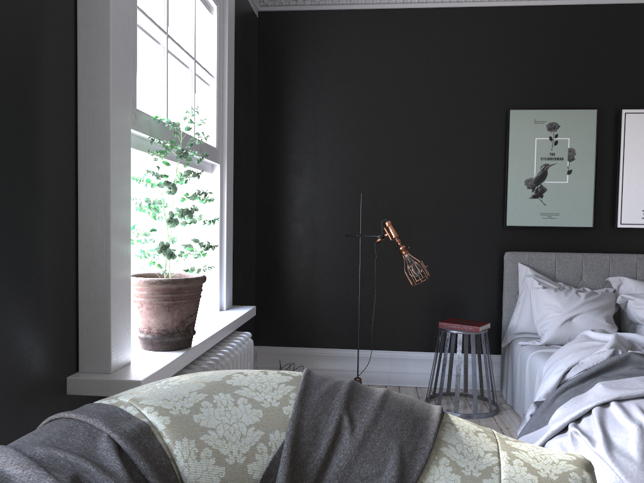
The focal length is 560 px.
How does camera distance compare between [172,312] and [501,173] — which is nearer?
[172,312]

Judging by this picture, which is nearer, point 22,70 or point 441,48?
point 22,70

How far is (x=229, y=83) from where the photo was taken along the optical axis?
3.81 m

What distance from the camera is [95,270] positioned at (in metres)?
2.16

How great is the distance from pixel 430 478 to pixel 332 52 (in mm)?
4638

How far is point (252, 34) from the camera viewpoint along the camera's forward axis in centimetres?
507

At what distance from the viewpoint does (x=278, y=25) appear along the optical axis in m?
5.27

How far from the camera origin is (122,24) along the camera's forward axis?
7.24 feet

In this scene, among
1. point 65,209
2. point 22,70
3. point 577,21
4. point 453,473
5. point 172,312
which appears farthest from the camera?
point 577,21

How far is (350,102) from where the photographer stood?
5238 millimetres

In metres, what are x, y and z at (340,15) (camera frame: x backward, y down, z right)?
(-5.21, -2.22, 0.17)

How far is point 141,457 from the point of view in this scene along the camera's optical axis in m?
1.04

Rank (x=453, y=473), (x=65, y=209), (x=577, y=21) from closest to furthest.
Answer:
1. (x=453, y=473)
2. (x=65, y=209)
3. (x=577, y=21)

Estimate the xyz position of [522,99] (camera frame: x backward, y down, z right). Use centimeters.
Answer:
(-509, -140, 183)

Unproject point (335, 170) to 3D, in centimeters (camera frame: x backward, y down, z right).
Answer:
(-528, -78, 13)

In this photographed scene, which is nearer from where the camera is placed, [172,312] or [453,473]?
[453,473]

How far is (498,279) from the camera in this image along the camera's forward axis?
5179mm

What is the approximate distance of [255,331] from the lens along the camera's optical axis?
5424mm

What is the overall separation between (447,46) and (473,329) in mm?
2602

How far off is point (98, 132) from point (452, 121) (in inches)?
147

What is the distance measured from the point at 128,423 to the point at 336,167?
4.37 meters

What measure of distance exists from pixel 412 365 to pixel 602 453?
2.76 meters

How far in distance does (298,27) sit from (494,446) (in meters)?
4.73
